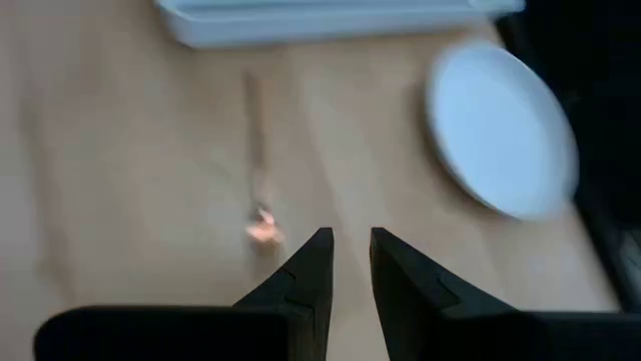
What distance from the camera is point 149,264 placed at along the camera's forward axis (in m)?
0.208

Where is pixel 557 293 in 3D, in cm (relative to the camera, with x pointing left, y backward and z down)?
(-24.7, -33.6, 11.6)

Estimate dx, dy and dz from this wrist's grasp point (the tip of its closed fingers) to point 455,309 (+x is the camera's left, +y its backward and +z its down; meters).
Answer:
(-0.013, 0.052, 0.004)

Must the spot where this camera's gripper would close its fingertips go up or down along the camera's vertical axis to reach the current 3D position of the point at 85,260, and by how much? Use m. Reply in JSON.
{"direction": "down", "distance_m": 0.029}

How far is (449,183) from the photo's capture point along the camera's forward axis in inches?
12.65

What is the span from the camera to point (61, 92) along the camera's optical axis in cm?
21.6

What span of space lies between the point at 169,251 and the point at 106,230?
40 millimetres

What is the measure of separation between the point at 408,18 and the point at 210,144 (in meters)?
0.231

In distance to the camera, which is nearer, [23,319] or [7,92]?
[23,319]

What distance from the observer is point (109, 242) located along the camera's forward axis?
0.204 meters

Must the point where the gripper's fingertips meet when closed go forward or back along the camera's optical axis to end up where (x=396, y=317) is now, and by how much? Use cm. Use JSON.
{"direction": "back", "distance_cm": 3.0}

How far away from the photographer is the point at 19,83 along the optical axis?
0.209 meters

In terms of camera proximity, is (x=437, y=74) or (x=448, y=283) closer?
(x=448, y=283)

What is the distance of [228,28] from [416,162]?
7.89 inches

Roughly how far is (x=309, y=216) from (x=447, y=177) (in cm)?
15.2

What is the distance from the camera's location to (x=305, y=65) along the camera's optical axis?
29.5cm

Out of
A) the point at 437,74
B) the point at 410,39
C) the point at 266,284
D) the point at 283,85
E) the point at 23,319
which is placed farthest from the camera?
the point at 410,39

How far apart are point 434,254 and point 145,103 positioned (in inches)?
10.47

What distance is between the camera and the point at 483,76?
0.367m

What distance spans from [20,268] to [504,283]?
376mm

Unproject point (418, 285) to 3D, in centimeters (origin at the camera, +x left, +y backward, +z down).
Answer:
(-2.0, -6.7, 2.1)

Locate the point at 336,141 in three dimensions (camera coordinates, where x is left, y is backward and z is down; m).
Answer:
(-0.013, -0.285, -0.035)

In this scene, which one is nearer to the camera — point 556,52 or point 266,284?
point 266,284

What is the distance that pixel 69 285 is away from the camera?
0.190 metres

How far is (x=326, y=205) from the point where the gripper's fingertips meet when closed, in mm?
157

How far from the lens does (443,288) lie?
0.215ft

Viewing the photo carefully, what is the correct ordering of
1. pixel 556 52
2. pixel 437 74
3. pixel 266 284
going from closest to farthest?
pixel 266 284
pixel 437 74
pixel 556 52
